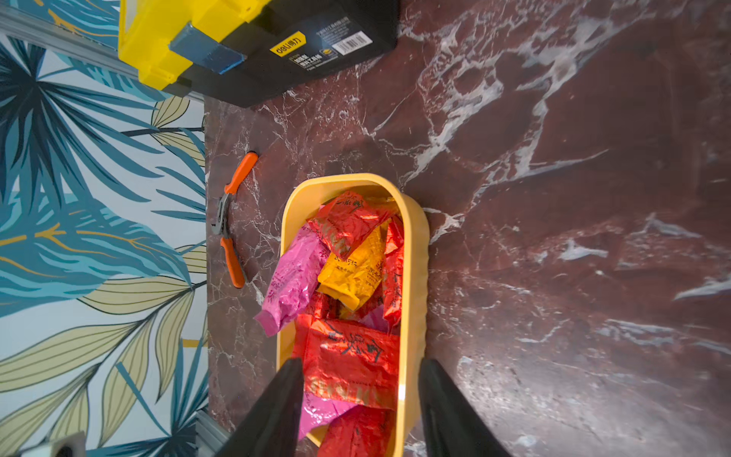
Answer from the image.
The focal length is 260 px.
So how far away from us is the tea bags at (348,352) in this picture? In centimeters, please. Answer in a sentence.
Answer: From the viewpoint of this photo, the tea bags at (348,352) is 21.0 cm away.
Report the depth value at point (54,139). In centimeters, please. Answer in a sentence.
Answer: In this image, the depth of point (54,139) is roughly 47.2 cm.
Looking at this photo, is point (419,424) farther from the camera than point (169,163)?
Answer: no
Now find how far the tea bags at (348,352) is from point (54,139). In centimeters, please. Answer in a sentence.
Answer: Taking depth into account, point (54,139) and the tea bags at (348,352) are 65.8 cm apart.
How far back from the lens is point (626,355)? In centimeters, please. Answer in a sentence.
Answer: The camera sees point (626,355) at a depth of 16.7 cm.
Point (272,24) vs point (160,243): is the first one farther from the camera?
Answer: no
